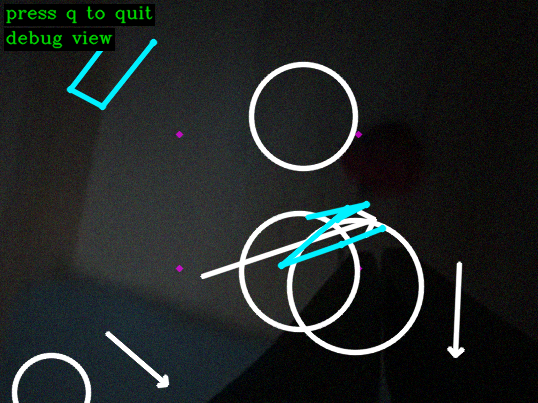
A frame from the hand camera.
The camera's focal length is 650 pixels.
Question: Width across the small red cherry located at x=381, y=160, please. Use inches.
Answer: 1 inch

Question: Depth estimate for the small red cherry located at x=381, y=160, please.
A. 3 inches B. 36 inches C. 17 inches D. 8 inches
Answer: D

